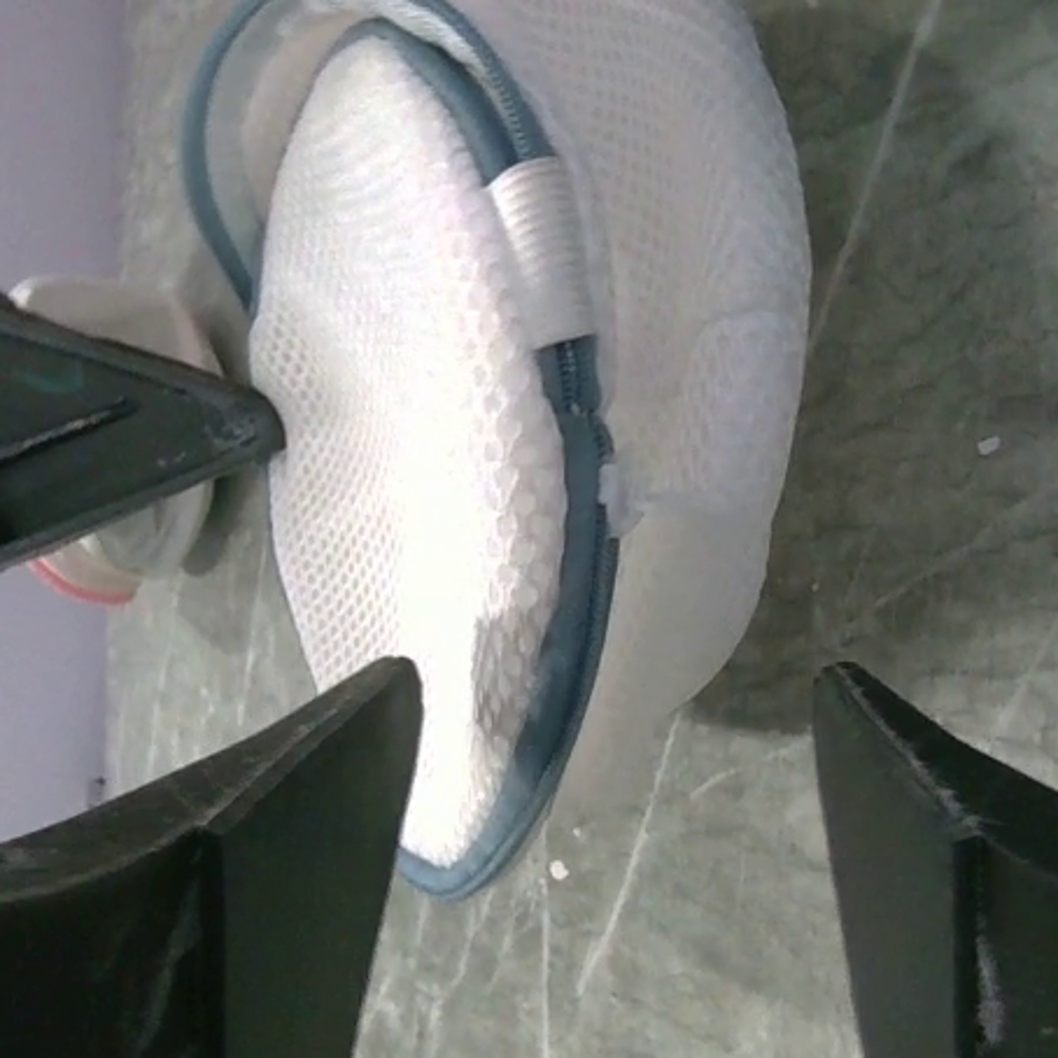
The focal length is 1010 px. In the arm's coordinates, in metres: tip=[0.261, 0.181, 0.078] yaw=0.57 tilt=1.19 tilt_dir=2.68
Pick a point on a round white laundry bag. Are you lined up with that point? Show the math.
Round white laundry bag: at (497, 192)
Spot straight below the gripper: (915, 665)
Offset right in the image ≈ -0.009 m
Offset up in the image ≈ 0.073 m
Image right, in the arm's axes = (cos(yaw), sin(yaw)) = (cos(0.57), sin(0.57)) = (0.842, 0.540)
Image up, in the arm's axes = (-sin(yaw), cos(yaw)) = (-0.540, 0.842)
Move = offset right × image right + offset up × image up = -0.009 × (0.842, 0.540) + 0.073 × (-0.540, 0.842) = (-0.047, 0.057) m
Target = tip + move = (0.261, 0.181) + (-0.047, 0.057) = (0.214, 0.238) m
Length of the move = √((-0.047)² + 0.057²) = 0.074 m
Lined up (within 0.02 m)? 0.074 ≥ 0.02, so no
